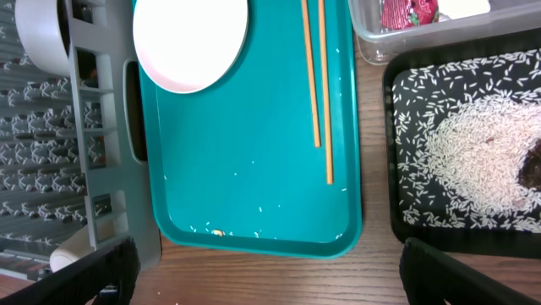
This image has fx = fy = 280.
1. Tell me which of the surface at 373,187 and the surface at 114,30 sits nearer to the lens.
the surface at 373,187
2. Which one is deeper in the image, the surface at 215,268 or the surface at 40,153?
the surface at 40,153
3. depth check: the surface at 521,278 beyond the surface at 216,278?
no
